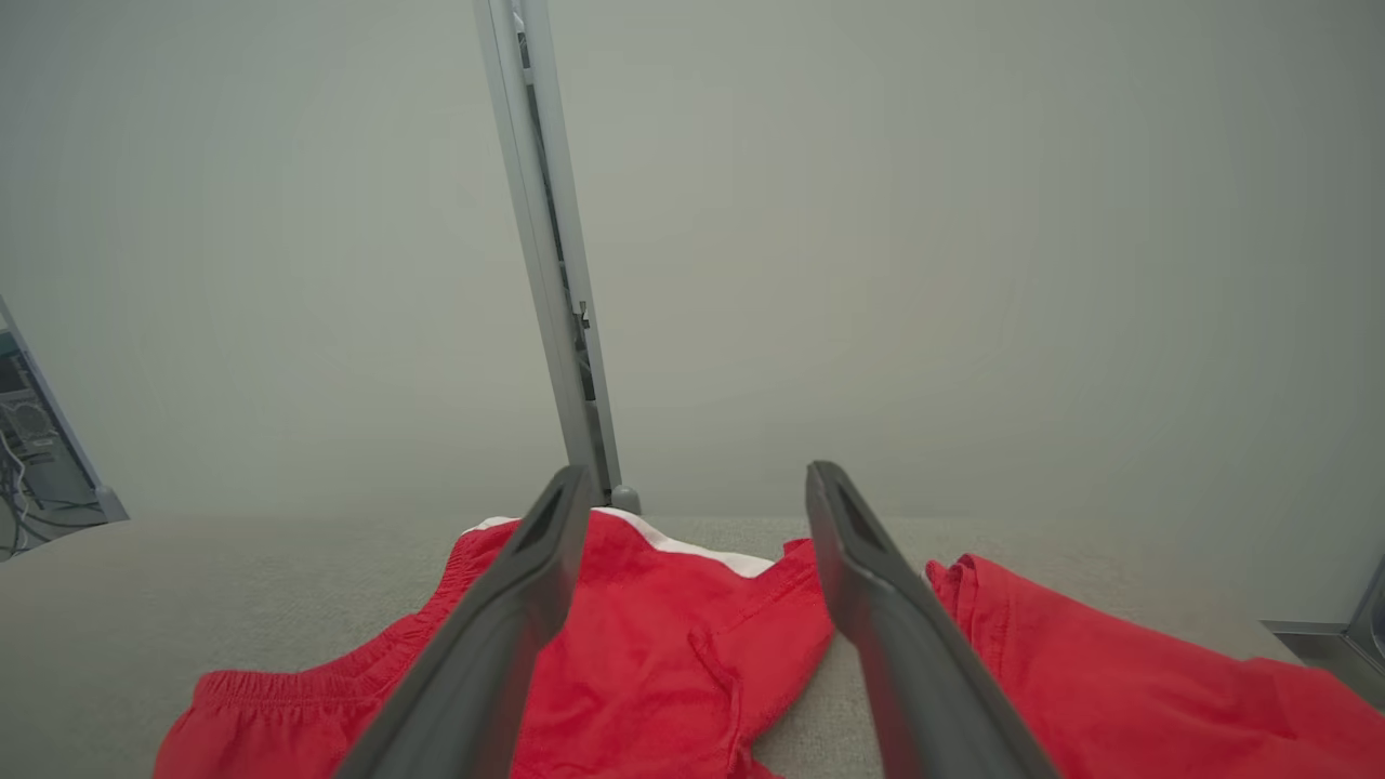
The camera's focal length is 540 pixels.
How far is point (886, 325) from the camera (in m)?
0.581
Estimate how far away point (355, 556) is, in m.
0.405
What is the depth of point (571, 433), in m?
0.713
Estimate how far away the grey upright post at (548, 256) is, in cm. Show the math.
Actual size ≈ 7.2 cm
Endpoints: (525, 261), (584, 250)
Size in the image = √((584 − 525)² + (261 − 250)²) = 60 px
Depth = focal length × actual size ÷ size in the image = 540 × 7.2 ÷ 60 = 64.8 cm
